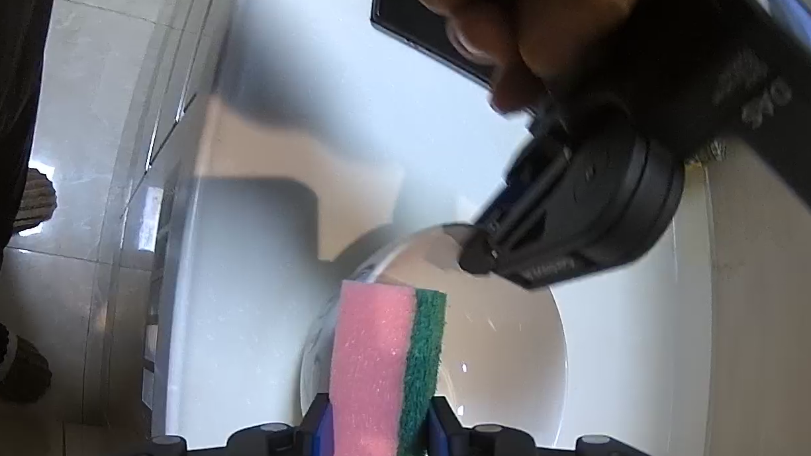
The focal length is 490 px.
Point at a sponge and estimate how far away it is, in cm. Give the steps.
Pixel: (388, 327)
Endpoints: (330, 384), (432, 396)
Apparent span = sqrt((432 - 330)^2 + (396 - 384)^2) = 103 px
True span ≈ 2.7 cm
Distance from the camera = focal length * true span / apparent span = 490 * 2.7 / 103 = 12.8 cm
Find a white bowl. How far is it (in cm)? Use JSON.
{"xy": [502, 368], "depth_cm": 25.3}
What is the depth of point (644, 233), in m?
0.106
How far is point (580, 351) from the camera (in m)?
0.343
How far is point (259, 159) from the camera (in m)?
0.196
